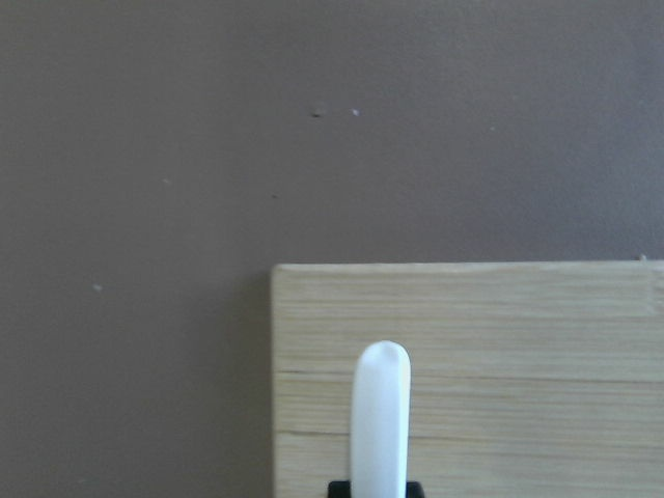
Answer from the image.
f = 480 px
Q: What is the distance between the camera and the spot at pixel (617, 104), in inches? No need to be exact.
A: 7
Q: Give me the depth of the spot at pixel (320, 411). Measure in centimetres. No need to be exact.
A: 18
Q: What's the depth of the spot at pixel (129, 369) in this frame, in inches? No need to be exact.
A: 8
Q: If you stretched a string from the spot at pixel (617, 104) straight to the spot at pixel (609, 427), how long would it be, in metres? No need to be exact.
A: 0.12
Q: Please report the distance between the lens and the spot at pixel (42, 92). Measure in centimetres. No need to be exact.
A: 22
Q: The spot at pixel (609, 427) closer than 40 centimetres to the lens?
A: Yes
